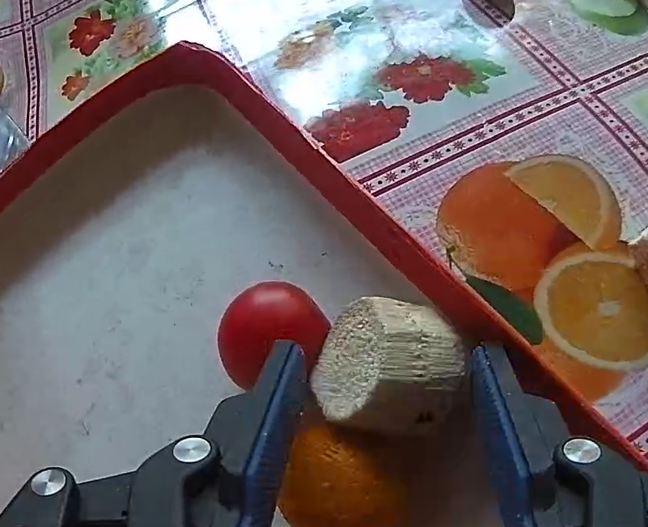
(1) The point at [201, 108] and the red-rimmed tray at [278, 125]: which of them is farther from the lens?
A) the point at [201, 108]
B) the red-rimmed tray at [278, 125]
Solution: A
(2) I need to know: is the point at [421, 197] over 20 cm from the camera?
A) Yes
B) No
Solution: B
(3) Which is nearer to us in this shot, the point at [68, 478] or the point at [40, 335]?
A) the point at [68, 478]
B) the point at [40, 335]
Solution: A
